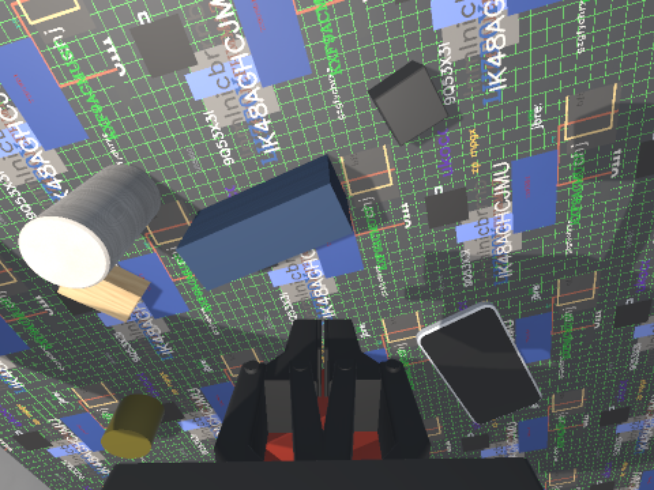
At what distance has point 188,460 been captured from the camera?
1.472 feet

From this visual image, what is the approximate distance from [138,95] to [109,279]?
0.14m

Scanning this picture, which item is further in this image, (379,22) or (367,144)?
(367,144)

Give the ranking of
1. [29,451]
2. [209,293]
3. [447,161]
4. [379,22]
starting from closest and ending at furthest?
[379,22] → [447,161] → [209,293] → [29,451]

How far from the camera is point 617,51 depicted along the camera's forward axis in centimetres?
24.3

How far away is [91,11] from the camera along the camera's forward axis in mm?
226

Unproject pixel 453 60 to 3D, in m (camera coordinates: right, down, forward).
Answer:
(0.079, -0.116, 0.244)

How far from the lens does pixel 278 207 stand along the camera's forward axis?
23.0 cm

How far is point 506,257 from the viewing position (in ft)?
1.05

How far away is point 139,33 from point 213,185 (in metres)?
0.10

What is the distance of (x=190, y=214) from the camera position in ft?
0.96

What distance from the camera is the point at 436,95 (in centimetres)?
22.3

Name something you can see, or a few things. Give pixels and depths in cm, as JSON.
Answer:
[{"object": "cylinder", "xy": [90, 227], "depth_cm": 20.5}, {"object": "phone", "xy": [480, 362], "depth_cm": 37.0}, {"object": "cube", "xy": [409, 102], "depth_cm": 22.4}, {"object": "block", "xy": [267, 223], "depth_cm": 23.5}]

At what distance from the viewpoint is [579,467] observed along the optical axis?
0.48 m

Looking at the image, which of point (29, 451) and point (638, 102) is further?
point (29, 451)

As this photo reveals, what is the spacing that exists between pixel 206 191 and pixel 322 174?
95mm

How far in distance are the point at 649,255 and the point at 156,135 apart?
0.40 m

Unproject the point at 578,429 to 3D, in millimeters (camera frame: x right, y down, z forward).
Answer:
(287, 211, 442)
